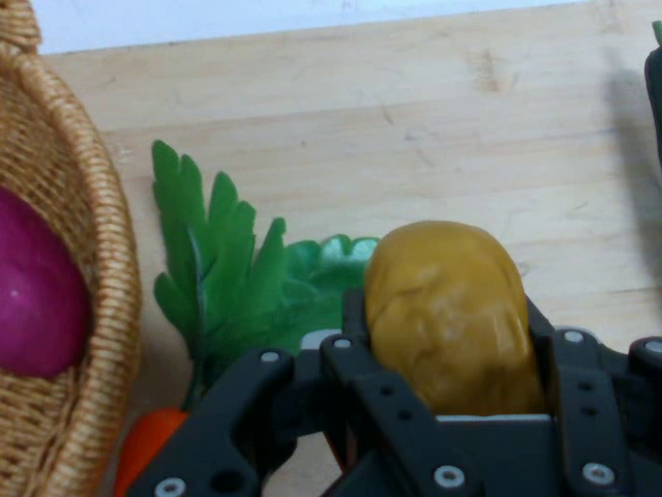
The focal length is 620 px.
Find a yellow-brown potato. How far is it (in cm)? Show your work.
Pixel: (447, 299)
Endpoints: (371, 337), (525, 308)
Size in pixels = √((525 − 371)² + (337 − 308)²) = 157 px
True size ≈ 4.0 cm
Distance from the camera = focal length × true size ÷ size in pixels = 620 × 4.0 ÷ 157 = 15.8 cm
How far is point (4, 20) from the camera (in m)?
0.203
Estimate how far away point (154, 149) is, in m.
0.238
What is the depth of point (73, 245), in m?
0.243
